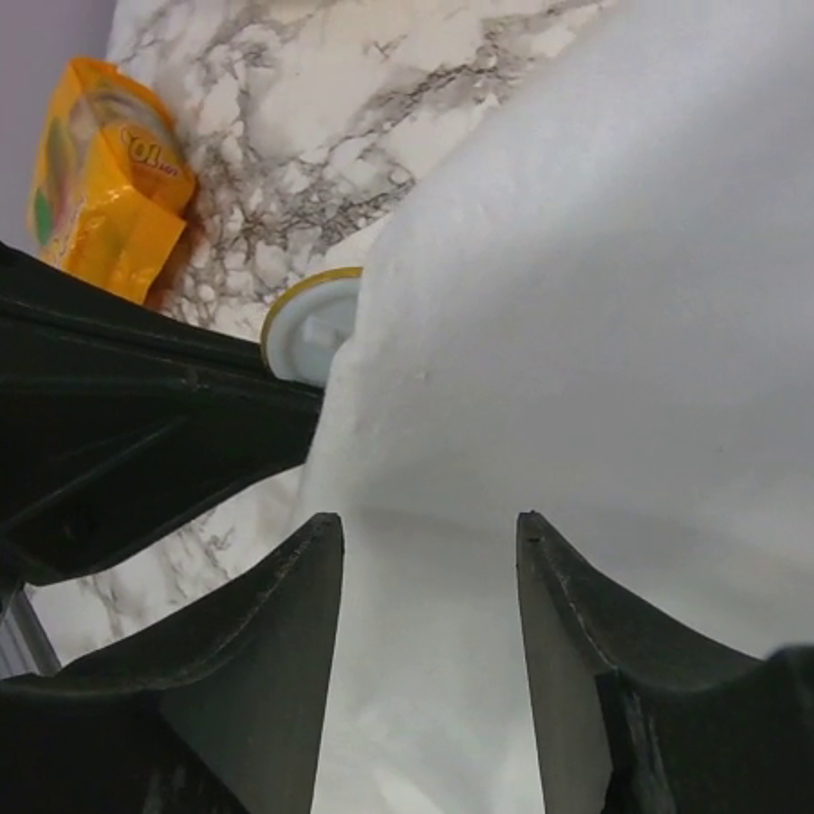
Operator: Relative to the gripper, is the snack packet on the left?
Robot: yes
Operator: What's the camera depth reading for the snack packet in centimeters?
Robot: roughly 43.0 cm
